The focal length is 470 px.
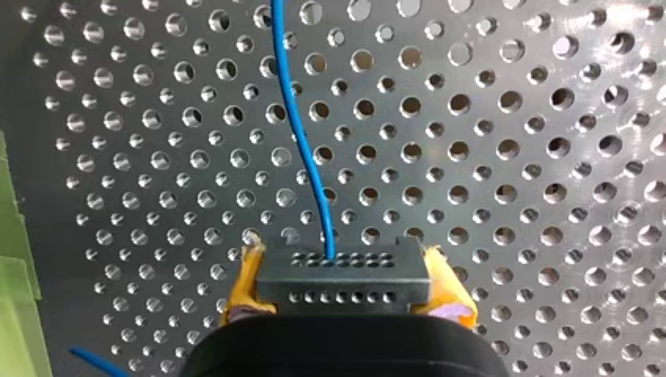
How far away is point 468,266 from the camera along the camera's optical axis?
22.3 centimetres

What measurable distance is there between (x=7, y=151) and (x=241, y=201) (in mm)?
123

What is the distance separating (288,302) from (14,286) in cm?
23.3

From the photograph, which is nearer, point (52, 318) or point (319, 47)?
point (319, 47)

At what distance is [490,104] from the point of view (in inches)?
7.77

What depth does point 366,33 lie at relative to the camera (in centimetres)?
19.6

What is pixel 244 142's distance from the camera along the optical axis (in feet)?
0.719

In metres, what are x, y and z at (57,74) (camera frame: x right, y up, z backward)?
(-0.130, 0.060, -0.222)

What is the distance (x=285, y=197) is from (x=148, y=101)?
7.7 cm

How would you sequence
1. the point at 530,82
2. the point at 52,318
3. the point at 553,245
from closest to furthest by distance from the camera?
the point at 530,82
the point at 553,245
the point at 52,318

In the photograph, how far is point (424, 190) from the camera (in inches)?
8.41

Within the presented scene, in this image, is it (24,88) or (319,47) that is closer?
(319,47)

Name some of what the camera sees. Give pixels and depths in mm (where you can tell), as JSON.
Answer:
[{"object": "perforated counter", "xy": [509, 157], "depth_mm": 204}, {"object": "blue cable", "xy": [303, 148]}, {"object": "black connector", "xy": [343, 266], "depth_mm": 117}]

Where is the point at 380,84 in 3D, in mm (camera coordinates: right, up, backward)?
(20, 50, -203)

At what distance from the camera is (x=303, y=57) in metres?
0.202

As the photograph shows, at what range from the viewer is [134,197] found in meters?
0.239

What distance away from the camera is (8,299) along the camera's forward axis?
0.894 ft

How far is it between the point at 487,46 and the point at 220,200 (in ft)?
0.454
